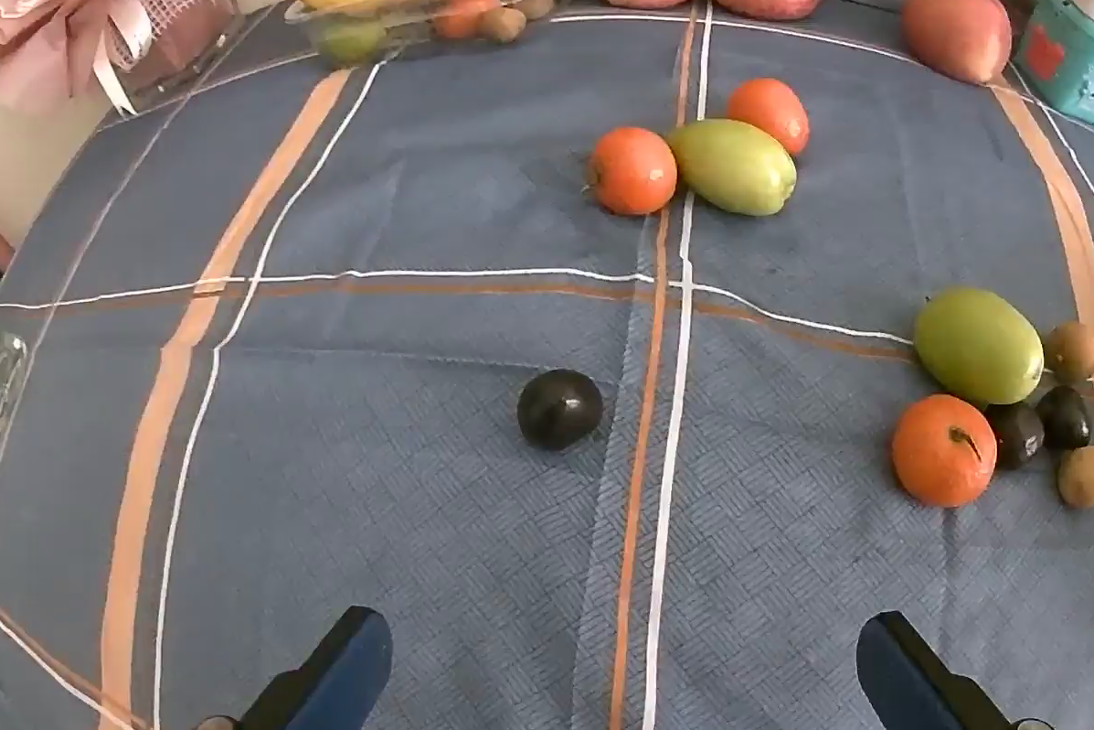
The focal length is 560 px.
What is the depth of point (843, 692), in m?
0.153
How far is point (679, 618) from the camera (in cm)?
16.5
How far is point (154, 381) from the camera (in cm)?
20.5
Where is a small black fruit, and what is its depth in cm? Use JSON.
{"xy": [561, 407], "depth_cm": 17.1}
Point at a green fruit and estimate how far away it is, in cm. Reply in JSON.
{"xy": [734, 163], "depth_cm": 19.3}
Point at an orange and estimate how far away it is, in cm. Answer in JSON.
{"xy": [941, 435], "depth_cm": 15.5}
